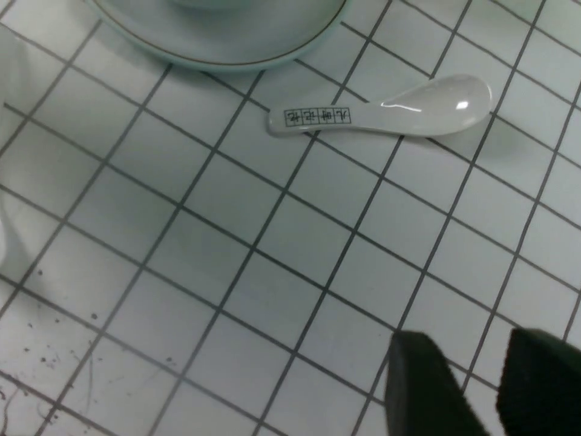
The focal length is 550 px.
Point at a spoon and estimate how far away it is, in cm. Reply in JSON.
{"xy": [438, 108], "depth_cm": 34.0}
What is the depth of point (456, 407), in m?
0.09
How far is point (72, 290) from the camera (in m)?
0.29
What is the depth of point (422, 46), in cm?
36.8
